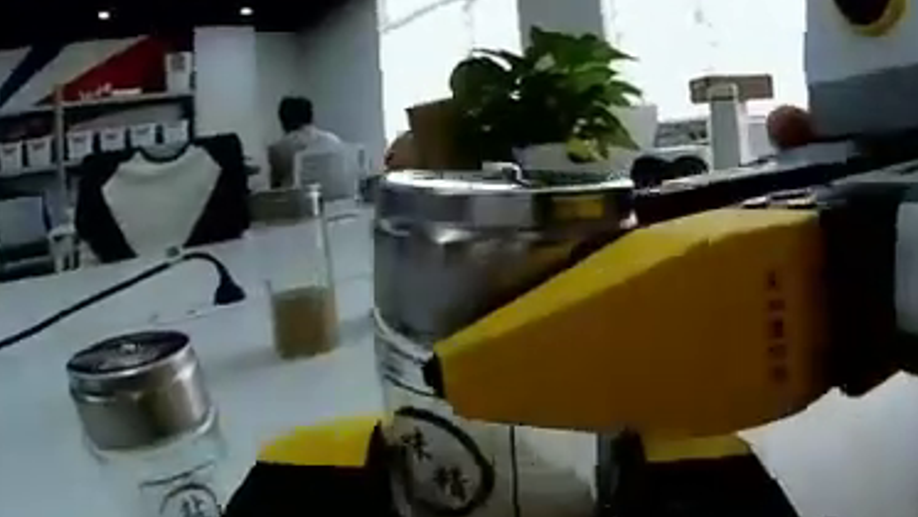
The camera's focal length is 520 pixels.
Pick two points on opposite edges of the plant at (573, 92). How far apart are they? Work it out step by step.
Physical span ≈ 37.5 cm
Edge pixels: (454, 95), (638, 91)
Span in pixels = √((638 - 454)² + (95 - 91)²) = 184 px
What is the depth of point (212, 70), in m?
4.44
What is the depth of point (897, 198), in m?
0.06
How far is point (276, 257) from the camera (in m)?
0.33
